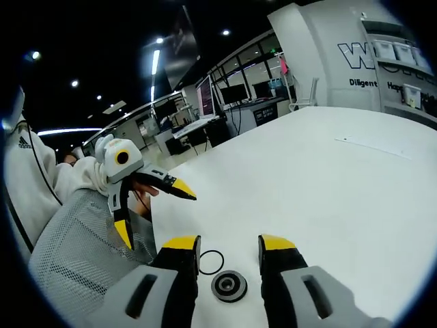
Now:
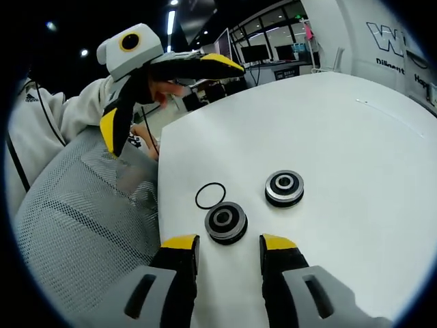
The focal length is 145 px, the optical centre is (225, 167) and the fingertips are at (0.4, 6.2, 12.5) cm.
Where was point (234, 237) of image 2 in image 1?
[237, 298]
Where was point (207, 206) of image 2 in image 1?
[209, 272]
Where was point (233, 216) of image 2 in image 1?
[235, 283]
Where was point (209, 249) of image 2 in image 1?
[216, 306]
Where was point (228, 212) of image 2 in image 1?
[231, 279]
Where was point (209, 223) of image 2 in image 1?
[215, 287]
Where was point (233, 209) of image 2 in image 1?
[235, 277]
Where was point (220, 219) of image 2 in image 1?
[225, 285]
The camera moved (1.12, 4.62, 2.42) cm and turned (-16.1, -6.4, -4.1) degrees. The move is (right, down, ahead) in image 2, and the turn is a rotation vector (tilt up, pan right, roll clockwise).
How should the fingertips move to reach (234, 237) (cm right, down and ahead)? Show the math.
In image 1: (237, 298)
Lens distortion: too large to triangulate
Estimated depth ≈ 12.3 cm
Right of the camera ≈ 0.8 cm
Down from the camera ≈ 6.4 cm
Offset = (right, down, depth) - fingertips = (0.8, 6.4, 12.3) - (0.4, 6.2, 12.5) = (0.4, 0.2, -0.2) cm
Between the fingers? yes
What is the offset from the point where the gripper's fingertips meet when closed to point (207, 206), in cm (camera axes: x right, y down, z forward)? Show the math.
In image 1: (209, 272)
Lens distortion: too large to triangulate
Estimated depth ≈ 17.8 cm
Right of the camera = (x - centre x) * depth / focal length = (207 - 225) * 17.8 / 145 = -2.2 cm
Down from the camera = (y - centre y) * depth / focal length = (206 - 167) * 17.8 / 145 = 4.8 cm
Offset = (right, down, depth) - fingertips = (-2.2, 4.8, 17.8) - (0.4, 6.2, 12.5) = (-2.6, -1.4, 5.3) cm
Between the fingers? no
